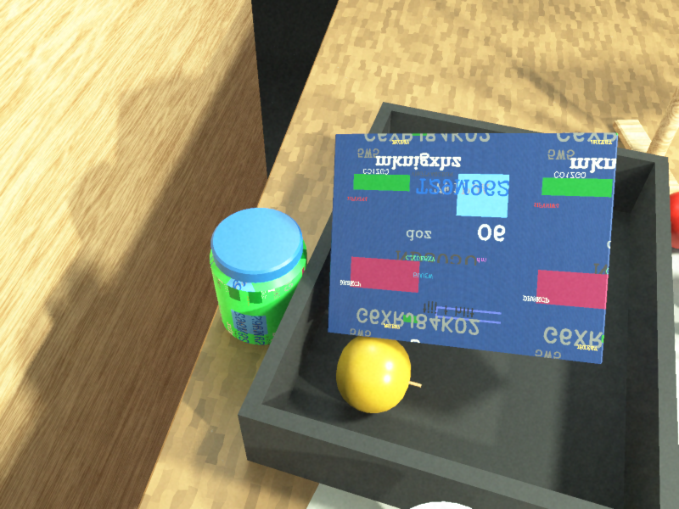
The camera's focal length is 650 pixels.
Q: Straight-line distance, the point at (120, 140) to the point at (243, 415)?
A. 55 centimeters
B. 93 centimeters
C. 33 centimeters
A: A
Q: Straight-line distance, the box at (474, 240) to the point at (258, 25)?
A. 230 centimeters
B. 483 centimeters
A: A
Q: Straight-line distance, the point at (641, 141) to the jar at (256, 271)?
A. 52 centimeters
B. 356 centimeters
C. 188 centimeters
D. 99 centimeters
A: A
Q: Straight-line distance, the point at (206, 315) to the point at (577, 371)?
A. 95 centimeters
B. 51 centimeters
C. 179 centimeters
A: A
